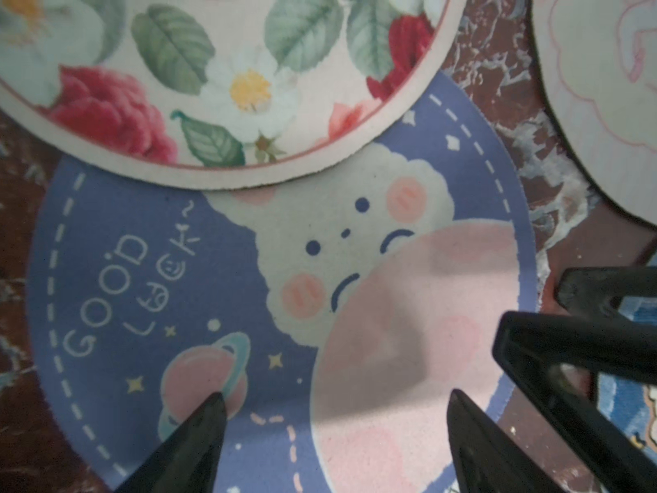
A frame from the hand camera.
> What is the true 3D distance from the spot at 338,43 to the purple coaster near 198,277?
~88 mm
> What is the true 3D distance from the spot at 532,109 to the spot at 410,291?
~83 mm
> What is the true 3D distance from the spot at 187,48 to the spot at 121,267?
~68 mm
